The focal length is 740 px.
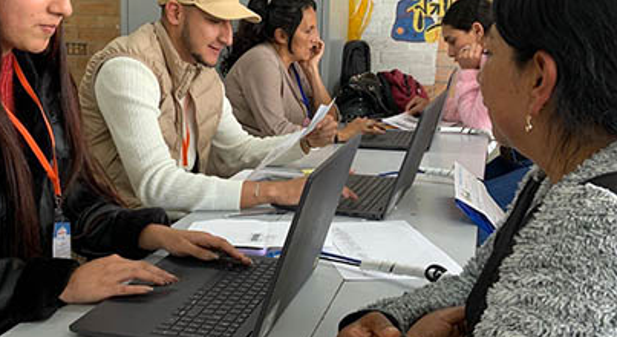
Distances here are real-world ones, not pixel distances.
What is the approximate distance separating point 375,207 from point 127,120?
704mm

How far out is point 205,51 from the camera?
7.47 feet

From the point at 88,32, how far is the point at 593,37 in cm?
483

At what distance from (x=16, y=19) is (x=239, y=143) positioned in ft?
4.32

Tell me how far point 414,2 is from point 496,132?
12.8 ft

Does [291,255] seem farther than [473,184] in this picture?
No

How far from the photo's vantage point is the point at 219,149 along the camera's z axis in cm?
261

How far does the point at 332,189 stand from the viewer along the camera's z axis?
1212 millimetres

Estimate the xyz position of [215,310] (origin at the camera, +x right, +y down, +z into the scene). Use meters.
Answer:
(-0.15, 0.22, 1.17)

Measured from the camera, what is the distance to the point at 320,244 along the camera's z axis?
1.37m

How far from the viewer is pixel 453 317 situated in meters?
1.11

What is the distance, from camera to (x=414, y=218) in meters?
1.84

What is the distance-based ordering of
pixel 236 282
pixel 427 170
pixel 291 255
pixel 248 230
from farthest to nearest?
pixel 427 170
pixel 248 230
pixel 236 282
pixel 291 255

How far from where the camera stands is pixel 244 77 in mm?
3318

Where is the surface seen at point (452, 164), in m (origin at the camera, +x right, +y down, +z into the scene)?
(0.49, -0.01, 2.55)

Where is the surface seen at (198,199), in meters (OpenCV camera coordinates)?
(-0.28, 0.08, 1.86)

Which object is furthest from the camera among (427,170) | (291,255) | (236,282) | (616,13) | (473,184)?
(427,170)

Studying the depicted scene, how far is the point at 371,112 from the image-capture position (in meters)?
4.32

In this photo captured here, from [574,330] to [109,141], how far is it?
5.64ft

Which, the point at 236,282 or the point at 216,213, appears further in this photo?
the point at 216,213

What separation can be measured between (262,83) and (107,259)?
2.09 m

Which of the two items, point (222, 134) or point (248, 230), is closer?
point (248, 230)

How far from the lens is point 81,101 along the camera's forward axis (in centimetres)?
218
